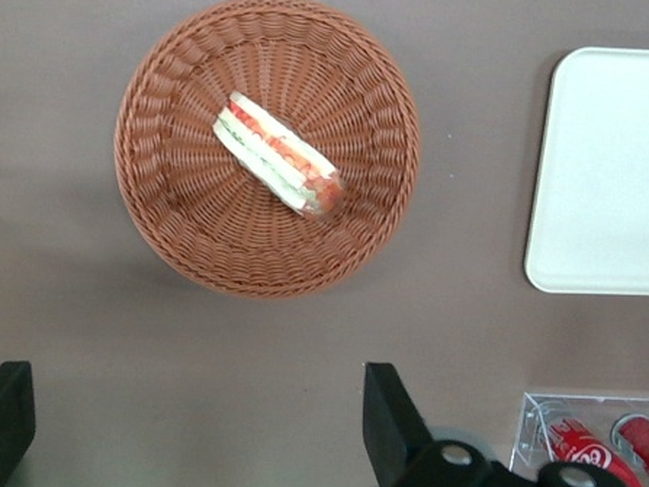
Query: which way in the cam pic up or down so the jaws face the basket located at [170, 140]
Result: Up
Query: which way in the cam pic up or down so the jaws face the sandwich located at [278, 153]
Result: Up
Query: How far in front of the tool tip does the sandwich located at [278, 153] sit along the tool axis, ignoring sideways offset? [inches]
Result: 13.7 in
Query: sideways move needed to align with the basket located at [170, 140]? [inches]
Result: Left 2.5 in
